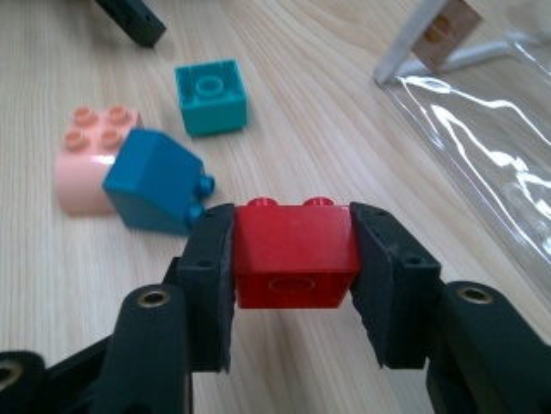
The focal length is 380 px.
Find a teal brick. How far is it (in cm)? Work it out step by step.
Position in the image: (210, 97)
Edge pixels: (207, 62), (217, 134)
Apparent size = √((217 − 207)² + (134 − 62)²) = 73 px
Physical size ≈ 3.7 cm
Depth = focal length × physical size ÷ apparent size = 380 × 3.7 ÷ 73 = 19.3 cm
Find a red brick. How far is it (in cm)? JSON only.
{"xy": [293, 252], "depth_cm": 9.0}
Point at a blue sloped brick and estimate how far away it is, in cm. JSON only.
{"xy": [154, 181], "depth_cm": 14.5}
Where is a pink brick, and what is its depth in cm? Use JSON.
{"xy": [86, 163], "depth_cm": 15.9}
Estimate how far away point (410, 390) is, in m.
0.128
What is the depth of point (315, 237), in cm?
9.2
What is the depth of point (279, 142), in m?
0.192
